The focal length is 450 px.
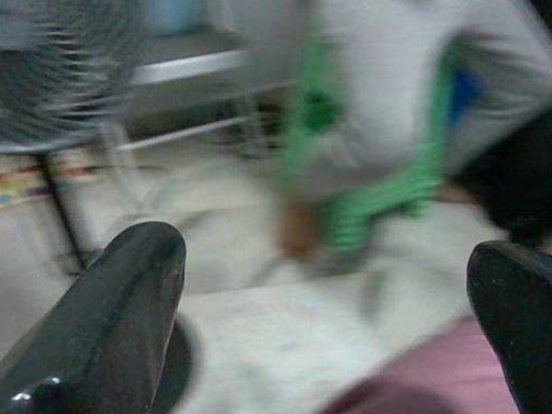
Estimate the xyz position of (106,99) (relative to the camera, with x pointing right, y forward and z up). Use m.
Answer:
(-0.183, 0.500, 0.116)

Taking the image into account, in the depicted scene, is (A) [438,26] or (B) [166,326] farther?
(A) [438,26]

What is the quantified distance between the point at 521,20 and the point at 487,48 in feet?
0.272

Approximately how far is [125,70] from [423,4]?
1.962 ft

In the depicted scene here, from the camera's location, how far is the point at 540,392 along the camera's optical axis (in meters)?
0.072

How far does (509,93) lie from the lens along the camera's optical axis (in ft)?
3.160

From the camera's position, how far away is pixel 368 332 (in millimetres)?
945

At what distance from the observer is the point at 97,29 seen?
1.543 feet

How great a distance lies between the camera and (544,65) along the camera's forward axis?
35.85 inches

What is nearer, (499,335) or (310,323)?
(499,335)

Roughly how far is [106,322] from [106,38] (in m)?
0.480

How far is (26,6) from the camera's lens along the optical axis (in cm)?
43.2

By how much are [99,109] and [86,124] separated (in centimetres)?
2.2

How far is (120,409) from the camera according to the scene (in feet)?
0.221

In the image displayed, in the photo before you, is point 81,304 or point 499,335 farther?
point 499,335

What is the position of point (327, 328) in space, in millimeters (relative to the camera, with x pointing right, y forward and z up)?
(111, 953, -264)

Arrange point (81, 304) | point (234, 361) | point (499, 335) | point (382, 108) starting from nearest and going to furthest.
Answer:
point (81, 304) < point (499, 335) < point (382, 108) < point (234, 361)

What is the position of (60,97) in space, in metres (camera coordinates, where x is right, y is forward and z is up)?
(-0.223, 0.481, 0.113)

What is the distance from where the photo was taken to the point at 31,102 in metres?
0.471

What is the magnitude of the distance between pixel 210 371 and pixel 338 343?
26.9 cm

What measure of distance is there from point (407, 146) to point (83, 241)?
1.839 ft

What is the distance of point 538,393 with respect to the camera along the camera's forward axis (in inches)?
2.87

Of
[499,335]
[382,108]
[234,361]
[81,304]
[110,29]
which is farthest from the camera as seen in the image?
[234,361]
